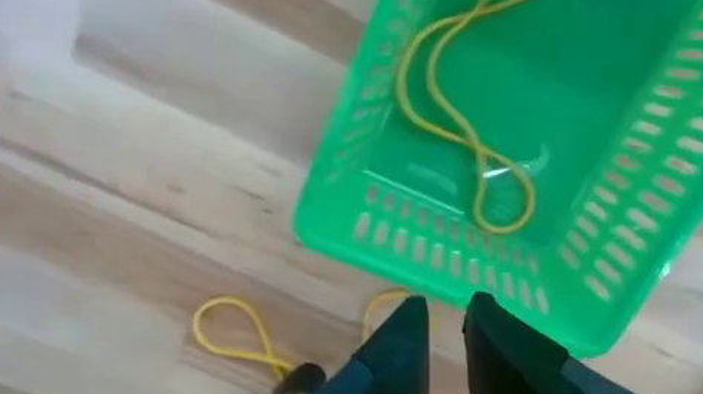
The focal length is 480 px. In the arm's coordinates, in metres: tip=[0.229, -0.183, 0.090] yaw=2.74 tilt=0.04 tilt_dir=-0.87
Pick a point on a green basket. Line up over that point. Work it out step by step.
Green basket: at (620, 248)
Where the gripper would land: (441, 201)
Error right in the image ≈ 0.062 m
Error up in the image ≈ -0.007 m
Image right, in the arm's axes = (cos(yaw), sin(yaw)) = (cos(2.74), sin(2.74)) = (-0.920, 0.391)
Image up, in the arm's axes = (-sin(yaw), cos(yaw)) = (-0.391, -0.920)
Move = error right × image right + error up × image up = 0.062 × (-0.920, 0.391) + (-0.007) × (-0.391, -0.920) = (-0.054, 0.031) m
Goal = tip + move = (0.229, -0.183) + (-0.054, 0.031) = (0.175, -0.152) m
Length of the move = √((-0.054)² + 0.031²) = 0.062 m
Already lined up (within 0.02 m)? 0.062 ≥ 0.02, so no
